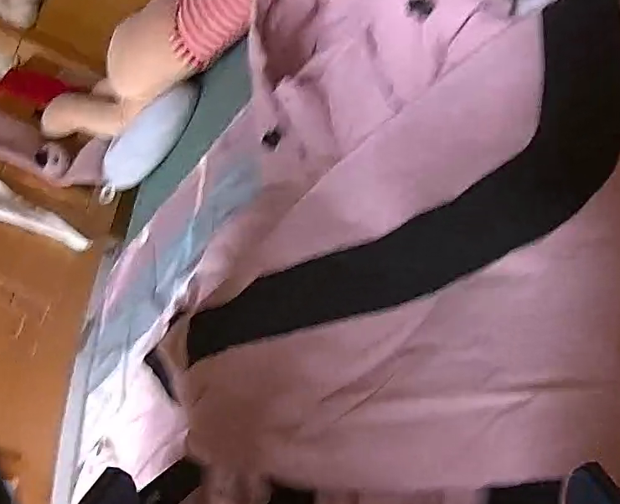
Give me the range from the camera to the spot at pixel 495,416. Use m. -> 0.210 m
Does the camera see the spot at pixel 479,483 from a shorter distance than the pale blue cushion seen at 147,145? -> yes
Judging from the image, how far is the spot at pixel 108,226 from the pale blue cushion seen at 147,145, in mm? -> 232 mm
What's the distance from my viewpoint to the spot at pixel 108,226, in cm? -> 116.9 cm
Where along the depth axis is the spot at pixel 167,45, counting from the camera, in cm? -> 100.0 cm
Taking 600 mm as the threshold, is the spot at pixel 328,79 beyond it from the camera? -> no
